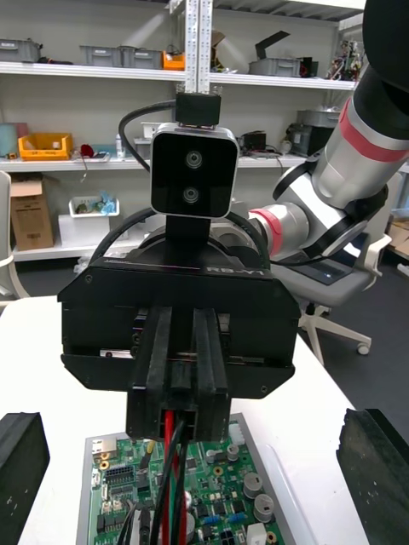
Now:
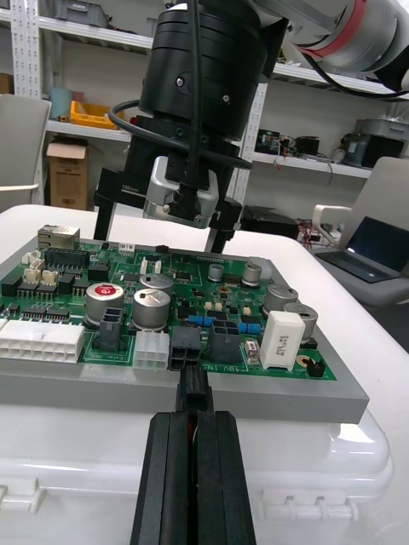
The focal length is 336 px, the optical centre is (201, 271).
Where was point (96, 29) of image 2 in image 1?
[30, 65]
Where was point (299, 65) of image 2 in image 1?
[236, 72]
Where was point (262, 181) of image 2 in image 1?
hidden
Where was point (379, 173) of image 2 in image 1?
hidden
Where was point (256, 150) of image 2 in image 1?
hidden
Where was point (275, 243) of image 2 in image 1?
hidden
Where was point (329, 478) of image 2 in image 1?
out of view
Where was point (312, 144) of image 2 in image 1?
[259, 139]
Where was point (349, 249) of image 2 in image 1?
hidden
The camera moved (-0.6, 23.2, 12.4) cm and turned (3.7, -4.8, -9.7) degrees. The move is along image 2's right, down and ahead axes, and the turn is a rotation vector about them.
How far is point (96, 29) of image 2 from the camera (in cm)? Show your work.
Match in image 1: (30, 65)
Lens distortion: too large to triangulate
Depth by eye ≈ 203.8 cm
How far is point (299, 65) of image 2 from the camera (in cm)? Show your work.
Match in image 1: (236, 72)
Lens distortion: small
With the camera's turn undone = (236, 72) rotated by (-3.7, 4.8, 9.7) degrees = (294, 108)
Shift in y = 108 − 65 = 43 px
Pixels from centre = 108 − 271 = -163 px
Depth = (focal length × move down − pixels from centre × move ahead) / shift = (336 × 23.2 − (-163) × 12.4) / 43 = (7795.2 − (-2021.2)) / 43 = 9816.4 / 43 = 228.3 cm
